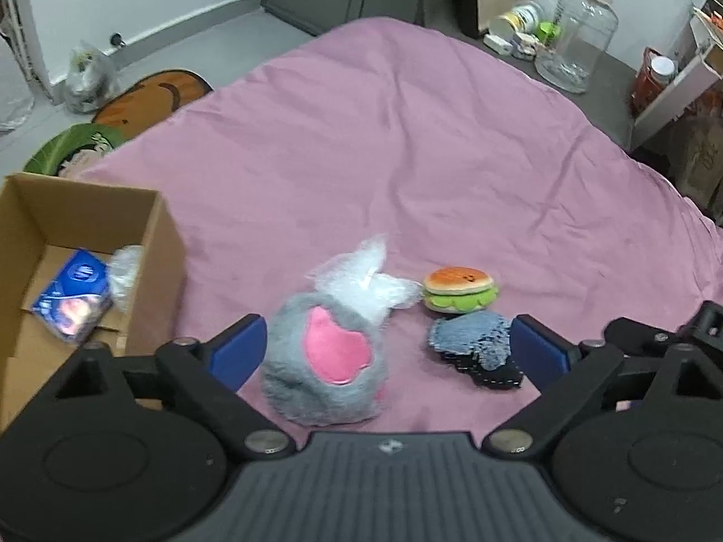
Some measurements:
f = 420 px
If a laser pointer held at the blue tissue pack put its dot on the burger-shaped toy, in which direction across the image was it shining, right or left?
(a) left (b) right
b
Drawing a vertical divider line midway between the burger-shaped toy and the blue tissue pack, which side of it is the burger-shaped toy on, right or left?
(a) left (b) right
b
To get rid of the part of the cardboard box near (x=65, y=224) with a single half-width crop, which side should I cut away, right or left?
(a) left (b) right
a
